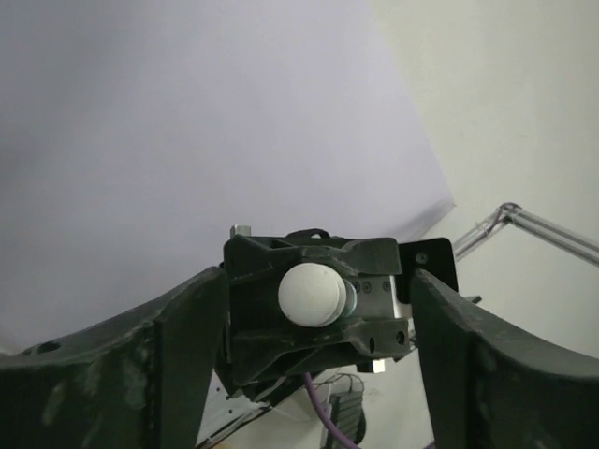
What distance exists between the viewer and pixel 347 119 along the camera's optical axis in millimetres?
808

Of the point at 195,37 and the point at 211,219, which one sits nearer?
the point at 195,37

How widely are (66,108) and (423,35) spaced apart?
70.0 centimetres

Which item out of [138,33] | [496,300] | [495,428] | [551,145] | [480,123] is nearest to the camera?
[495,428]

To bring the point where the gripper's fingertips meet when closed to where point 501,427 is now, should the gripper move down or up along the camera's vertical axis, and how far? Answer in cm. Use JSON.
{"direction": "down", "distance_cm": 1.7}

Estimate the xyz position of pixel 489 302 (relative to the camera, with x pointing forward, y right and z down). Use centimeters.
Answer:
(124.6, 60.9, 25.1)

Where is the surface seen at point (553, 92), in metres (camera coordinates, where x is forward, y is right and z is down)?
(1.006, 0.670, -0.350)

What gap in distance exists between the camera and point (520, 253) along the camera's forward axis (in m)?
1.202

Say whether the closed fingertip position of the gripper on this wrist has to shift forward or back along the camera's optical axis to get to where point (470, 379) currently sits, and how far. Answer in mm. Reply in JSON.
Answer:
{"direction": "back", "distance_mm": 67}

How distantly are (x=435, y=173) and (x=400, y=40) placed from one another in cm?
30.6

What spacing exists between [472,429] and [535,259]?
1354 mm

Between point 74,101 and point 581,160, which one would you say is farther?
point 581,160

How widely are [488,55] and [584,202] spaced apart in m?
0.607

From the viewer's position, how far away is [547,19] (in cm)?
92.8

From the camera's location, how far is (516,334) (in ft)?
0.272

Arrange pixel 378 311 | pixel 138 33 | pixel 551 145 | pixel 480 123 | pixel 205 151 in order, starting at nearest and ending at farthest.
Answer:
pixel 378 311 → pixel 138 33 → pixel 205 151 → pixel 480 123 → pixel 551 145

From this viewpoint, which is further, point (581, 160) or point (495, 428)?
point (581, 160)

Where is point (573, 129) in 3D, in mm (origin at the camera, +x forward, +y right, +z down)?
(1066, 769, -268)

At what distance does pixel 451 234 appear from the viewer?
1.054m

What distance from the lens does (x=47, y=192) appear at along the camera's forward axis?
699mm

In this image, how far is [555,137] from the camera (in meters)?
1.058

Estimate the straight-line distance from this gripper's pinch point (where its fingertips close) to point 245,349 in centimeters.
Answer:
6.7

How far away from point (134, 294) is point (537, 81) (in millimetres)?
1065

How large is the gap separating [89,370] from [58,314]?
824mm

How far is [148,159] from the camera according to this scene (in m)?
0.723

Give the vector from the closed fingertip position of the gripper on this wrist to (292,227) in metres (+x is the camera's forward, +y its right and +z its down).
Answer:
(0.704, -0.020, -0.011)

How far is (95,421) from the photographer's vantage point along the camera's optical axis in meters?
0.071
